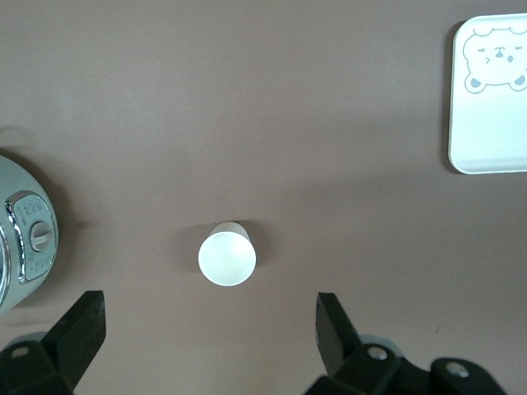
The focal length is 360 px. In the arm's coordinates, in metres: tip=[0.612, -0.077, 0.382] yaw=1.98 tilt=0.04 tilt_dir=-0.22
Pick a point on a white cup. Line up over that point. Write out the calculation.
White cup: at (226, 253)
Spot straight below the gripper: (233, 185)
Gap right in the picture: about -0.007 m
Gap up in the picture: about -0.077 m
Picture right, in the arm's axes = (cos(yaw), sin(yaw)) = (cos(1.98), sin(1.98)) = (-0.398, 0.917)
Picture up, in the arm's axes = (-sin(yaw), cos(yaw)) = (-0.917, -0.398)
Move = gap right * picture right + gap up * picture up = -0.007 * (-0.398, 0.917) + (-0.077) * (-0.917, -0.398) = (0.073, 0.024) m
New position = tip + move = (0.612, -0.077) + (0.073, 0.024) = (0.685, -0.053) m
Length of the move = sqrt(0.073^2 + 0.024^2) = 0.077 m
Lined up already (within 0.02 m)? 0.077 >= 0.02, so no
